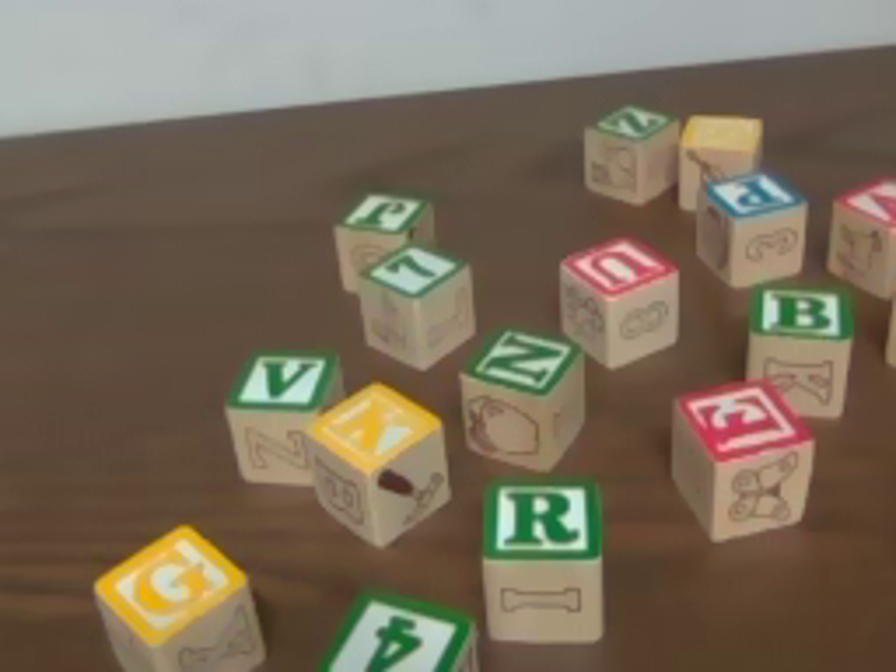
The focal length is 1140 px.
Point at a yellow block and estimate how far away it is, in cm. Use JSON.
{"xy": [180, 575], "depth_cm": 29.1}
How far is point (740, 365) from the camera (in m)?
0.385
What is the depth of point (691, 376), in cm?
38.4
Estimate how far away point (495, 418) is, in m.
0.350
